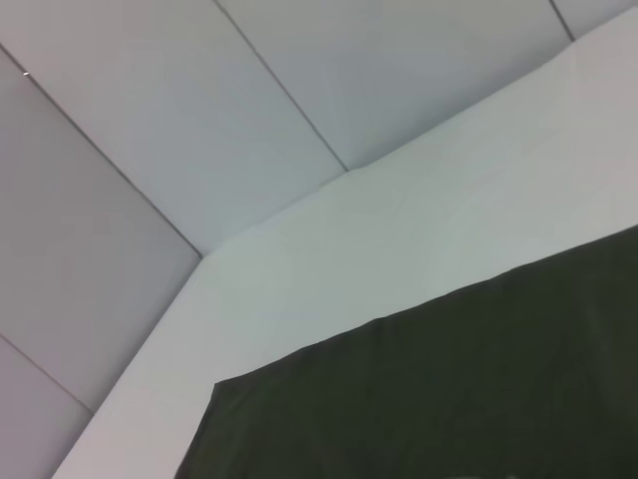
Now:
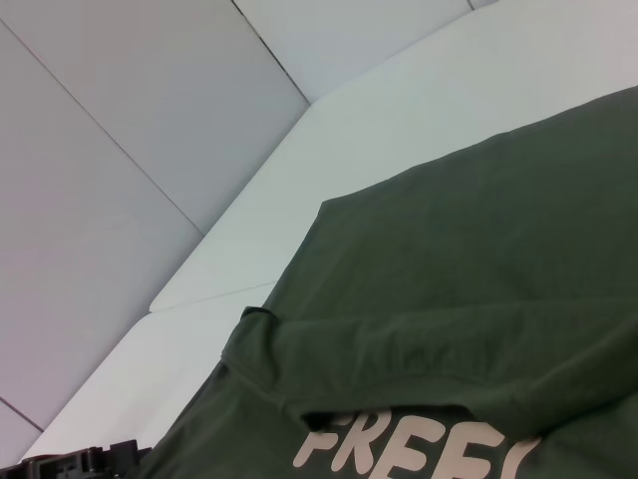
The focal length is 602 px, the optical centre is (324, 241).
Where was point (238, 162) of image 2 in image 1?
[129, 326]
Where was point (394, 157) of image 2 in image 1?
[283, 332]
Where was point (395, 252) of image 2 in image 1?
[286, 458]
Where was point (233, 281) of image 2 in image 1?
out of view
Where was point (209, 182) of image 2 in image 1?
[97, 353]
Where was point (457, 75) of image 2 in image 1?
[337, 242]
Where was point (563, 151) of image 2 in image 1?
[434, 348]
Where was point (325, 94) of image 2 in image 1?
[217, 247]
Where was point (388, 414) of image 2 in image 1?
out of view
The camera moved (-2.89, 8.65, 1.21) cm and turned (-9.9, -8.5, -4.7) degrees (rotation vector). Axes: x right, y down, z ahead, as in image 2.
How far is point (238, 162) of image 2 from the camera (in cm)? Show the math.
In image 1: (129, 326)
Lens distortion: small
Corrected for the turn = (129, 326) rotated by (9.9, 8.5, 4.7) degrees = (223, 208)
Shift in y = 208 − 162 = 46 px
Pixels from centre = 208 − 241 = -33 px
Depth = (focal length × move down − pixels from centre × move ahead) / shift = (602 × 8.65 − (-33) × 1.21) / 46 = (5207.3 − (-39.93)) / 46 = 5247.23 / 46 = 114.1 cm
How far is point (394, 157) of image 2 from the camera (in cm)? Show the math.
In image 1: (283, 332)
Lens distortion: small
Corrected for the turn = (283, 332) rotated by (9.9, 8.5, 4.7) degrees = (370, 227)
Shift in y = 227 − 157 = 70 px
Pixels from centre = 227 − 241 = -14 px
Depth = (focal length × move down − pixels from centre × move ahead) / shift = (602 × 8.65 − (-14) × 1.21) / 70 = (5207.3 − (-16.94)) / 70 = 5224.24 / 70 = 74.6 cm
